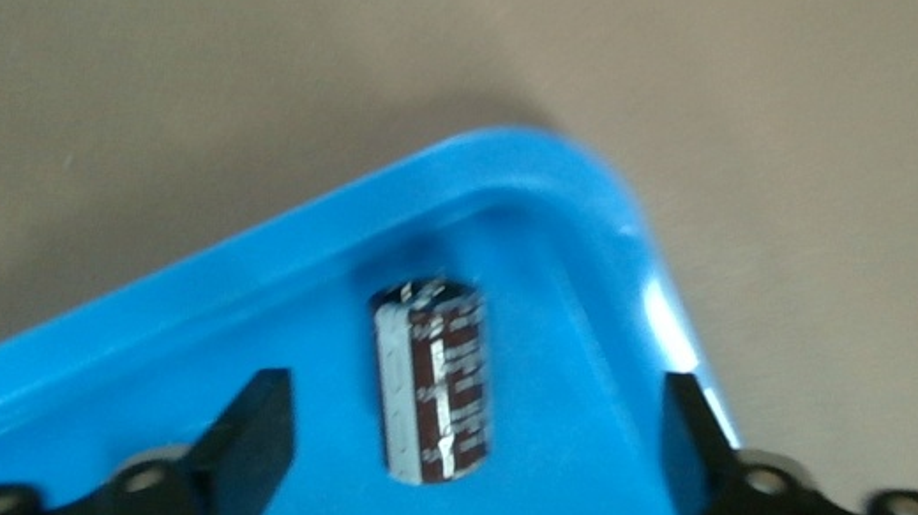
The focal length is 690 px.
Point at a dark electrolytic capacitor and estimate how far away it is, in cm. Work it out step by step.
Pixel: (429, 318)
Opposite edges: (425, 279), (441, 480)
Span in the image = √((441 − 425)² + (480 − 279)²) = 202 px
True span ≈ 5.5 cm
Depth = focal length × true span / span in the image = 690 × 5.5 / 202 = 18.8 cm
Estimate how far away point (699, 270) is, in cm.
20.3
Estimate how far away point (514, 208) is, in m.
0.190
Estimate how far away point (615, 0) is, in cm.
19.2
